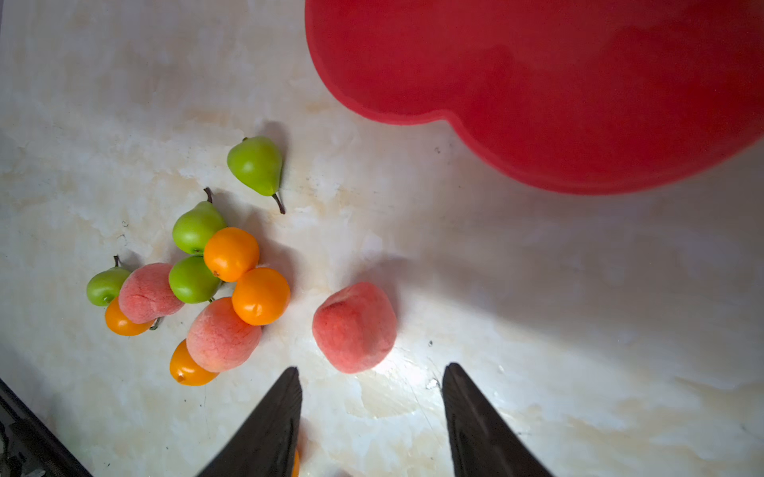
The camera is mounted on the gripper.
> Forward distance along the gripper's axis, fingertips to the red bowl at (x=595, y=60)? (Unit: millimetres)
Close to 72 mm.
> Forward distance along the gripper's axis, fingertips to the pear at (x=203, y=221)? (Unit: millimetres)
Close to 100 mm.
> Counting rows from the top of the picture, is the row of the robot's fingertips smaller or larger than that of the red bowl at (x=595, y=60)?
The row number is larger for the robot's fingertips.
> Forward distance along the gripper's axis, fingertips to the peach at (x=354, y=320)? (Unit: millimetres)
Close to 31 mm.
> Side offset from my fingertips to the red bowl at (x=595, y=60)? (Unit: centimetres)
10.0 cm to the right or so.
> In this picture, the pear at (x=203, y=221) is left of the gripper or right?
Left, that's it.
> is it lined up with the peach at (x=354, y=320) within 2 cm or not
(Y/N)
Y
